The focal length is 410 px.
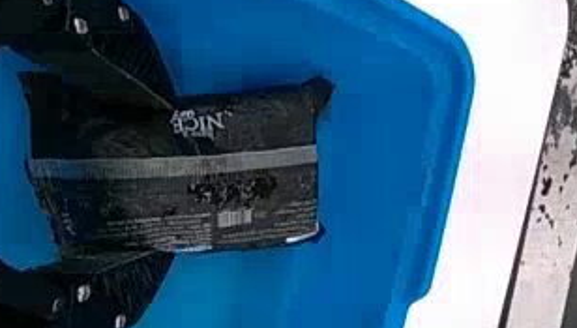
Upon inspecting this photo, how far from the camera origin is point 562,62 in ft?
4.994

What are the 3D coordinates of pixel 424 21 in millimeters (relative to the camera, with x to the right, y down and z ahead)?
(54, -57, 159)

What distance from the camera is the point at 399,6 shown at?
0.155m

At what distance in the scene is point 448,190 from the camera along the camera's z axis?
6.97 inches

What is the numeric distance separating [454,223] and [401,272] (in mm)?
130

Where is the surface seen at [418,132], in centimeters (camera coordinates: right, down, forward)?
(5.9, -1.5, 18.2)

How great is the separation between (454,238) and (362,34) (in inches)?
7.45

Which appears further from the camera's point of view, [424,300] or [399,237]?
[424,300]

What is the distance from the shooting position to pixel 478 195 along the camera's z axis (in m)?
0.298

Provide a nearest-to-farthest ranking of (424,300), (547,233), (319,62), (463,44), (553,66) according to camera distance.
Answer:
(463,44) < (319,62) < (424,300) < (553,66) < (547,233)

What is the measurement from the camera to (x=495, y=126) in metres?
0.299

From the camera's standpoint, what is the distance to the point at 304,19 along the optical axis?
163 millimetres

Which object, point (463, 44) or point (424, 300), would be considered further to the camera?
point (424, 300)

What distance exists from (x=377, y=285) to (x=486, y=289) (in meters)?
0.178

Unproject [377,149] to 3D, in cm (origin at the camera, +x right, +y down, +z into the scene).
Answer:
(4.5, -0.8, 20.1)

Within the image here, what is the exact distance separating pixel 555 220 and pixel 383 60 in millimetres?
1821

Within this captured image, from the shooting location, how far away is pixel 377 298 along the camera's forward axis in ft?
0.610

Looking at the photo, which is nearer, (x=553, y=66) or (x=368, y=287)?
(x=368, y=287)

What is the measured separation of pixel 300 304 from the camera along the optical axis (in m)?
0.226

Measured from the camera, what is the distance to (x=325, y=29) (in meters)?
0.167

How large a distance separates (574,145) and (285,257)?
1833 mm

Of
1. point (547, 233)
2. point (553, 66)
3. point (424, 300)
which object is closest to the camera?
point (424, 300)

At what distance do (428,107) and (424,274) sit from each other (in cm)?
7.5
